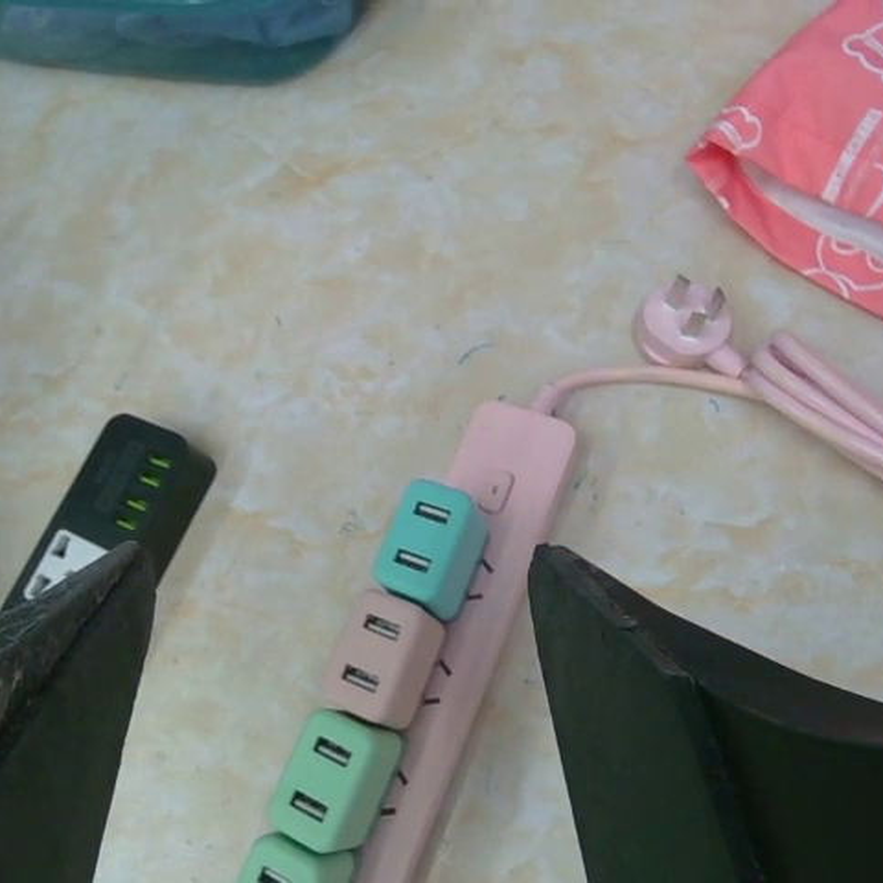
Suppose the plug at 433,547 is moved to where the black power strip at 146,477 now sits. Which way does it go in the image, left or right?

left

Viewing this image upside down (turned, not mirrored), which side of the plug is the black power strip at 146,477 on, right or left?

right

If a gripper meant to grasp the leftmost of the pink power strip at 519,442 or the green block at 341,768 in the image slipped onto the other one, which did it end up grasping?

the pink power strip

